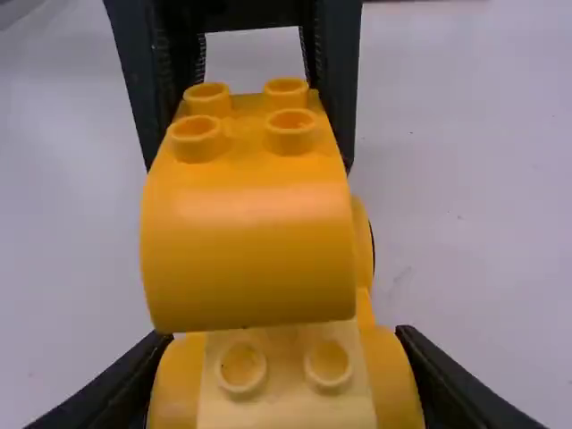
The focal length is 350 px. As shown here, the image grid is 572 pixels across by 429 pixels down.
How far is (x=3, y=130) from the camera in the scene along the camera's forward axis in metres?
0.210

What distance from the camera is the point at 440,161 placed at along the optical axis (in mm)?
175

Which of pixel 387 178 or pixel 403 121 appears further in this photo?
pixel 403 121

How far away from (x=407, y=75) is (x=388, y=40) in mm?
66

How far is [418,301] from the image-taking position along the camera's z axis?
0.122 metres

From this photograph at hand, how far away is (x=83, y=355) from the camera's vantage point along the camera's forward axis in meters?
0.112

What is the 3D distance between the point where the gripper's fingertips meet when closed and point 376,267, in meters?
0.052

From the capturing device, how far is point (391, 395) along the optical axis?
7.0 cm

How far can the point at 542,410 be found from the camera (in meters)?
0.097

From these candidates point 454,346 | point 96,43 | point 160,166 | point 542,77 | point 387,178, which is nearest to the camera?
point 160,166

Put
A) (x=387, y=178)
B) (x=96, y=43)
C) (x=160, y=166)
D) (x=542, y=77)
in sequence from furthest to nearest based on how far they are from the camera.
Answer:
1. (x=96, y=43)
2. (x=542, y=77)
3. (x=387, y=178)
4. (x=160, y=166)

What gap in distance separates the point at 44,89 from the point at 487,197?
288 millimetres

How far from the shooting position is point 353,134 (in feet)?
0.245

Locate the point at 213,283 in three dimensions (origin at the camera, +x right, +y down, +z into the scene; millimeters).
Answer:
(-11, 10, 52)

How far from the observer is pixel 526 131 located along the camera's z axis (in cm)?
19.0

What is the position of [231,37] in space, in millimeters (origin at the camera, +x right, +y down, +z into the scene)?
(-48, -159, 305)

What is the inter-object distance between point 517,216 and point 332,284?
13.1 centimetres

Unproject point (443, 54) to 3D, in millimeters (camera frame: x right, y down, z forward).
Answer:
(119, -125, 264)

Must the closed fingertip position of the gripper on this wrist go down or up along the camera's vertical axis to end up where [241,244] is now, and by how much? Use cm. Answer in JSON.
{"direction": "up", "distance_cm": 3.1}

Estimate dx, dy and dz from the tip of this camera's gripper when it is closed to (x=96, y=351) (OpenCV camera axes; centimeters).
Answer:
(-6.3, 0.8, 1.8)

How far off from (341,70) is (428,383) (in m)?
0.062

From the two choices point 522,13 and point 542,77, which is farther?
point 522,13

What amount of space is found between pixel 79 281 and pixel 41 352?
28 millimetres

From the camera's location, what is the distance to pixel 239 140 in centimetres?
6.3

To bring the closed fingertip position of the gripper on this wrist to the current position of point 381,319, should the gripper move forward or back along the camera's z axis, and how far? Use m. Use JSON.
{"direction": "forward", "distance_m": 0.023}

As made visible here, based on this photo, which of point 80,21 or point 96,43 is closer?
point 96,43

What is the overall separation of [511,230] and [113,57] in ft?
0.998
